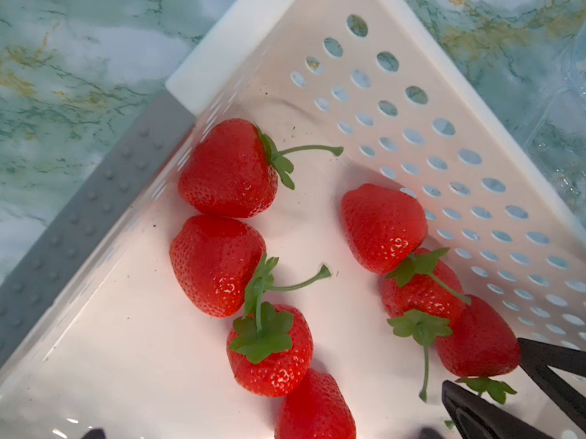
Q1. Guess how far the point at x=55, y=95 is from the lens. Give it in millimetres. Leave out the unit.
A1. 154

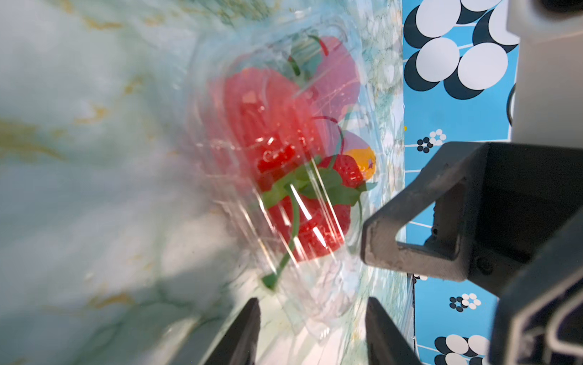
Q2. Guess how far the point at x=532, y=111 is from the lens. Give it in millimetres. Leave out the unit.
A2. 99

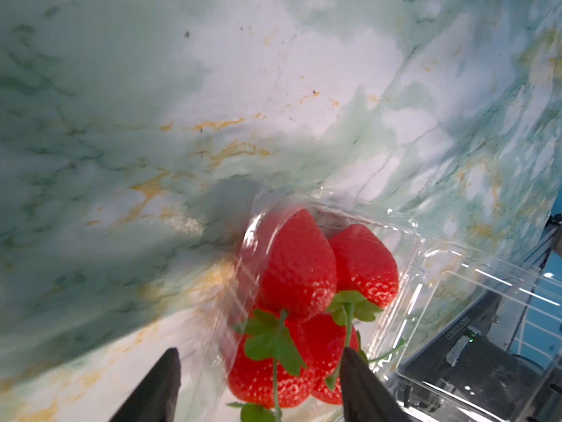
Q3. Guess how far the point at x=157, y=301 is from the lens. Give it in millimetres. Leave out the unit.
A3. 102

